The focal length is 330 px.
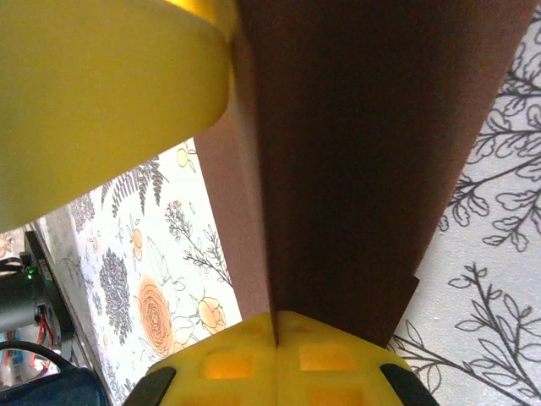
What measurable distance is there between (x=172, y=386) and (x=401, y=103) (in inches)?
2.70

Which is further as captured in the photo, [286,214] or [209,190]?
[209,190]

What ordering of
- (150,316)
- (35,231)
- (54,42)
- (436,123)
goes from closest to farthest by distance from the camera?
1. (54,42)
2. (436,123)
3. (150,316)
4. (35,231)

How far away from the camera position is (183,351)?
0.070 meters

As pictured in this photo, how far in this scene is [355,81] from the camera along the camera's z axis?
0.071 metres

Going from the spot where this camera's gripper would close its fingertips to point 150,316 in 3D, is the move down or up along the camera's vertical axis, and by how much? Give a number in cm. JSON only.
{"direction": "down", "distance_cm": 2.6}

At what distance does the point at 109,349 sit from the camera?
0.237m

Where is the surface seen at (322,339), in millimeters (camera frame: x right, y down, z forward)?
(11, 30, 73)

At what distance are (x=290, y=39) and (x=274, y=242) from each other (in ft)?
0.178

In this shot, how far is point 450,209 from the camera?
0.212 feet

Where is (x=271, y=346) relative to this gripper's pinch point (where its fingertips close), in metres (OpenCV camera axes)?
(-0.001, -0.005, -0.023)

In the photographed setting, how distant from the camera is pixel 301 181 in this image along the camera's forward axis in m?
0.086

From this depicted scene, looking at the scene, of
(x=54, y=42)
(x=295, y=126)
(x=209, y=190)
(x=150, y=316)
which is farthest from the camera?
(x=150, y=316)

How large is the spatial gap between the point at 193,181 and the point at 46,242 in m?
0.336

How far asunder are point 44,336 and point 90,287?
17.5cm

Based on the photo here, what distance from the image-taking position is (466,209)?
62 mm

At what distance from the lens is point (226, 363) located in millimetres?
68

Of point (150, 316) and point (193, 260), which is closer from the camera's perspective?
point (193, 260)

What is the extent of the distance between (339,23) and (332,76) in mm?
11

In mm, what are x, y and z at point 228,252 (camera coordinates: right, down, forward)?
(-16, 18, 119)

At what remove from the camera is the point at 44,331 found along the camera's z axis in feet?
1.197

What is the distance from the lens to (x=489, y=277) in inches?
2.39

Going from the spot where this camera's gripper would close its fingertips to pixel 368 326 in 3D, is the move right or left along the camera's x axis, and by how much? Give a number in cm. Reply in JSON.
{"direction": "right", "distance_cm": 2.2}

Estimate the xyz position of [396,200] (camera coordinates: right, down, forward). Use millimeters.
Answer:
(26, -1, 70)

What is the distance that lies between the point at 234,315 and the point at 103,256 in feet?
0.487

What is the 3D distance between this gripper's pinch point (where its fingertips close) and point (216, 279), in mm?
41

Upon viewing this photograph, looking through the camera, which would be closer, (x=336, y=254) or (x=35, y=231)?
(x=336, y=254)
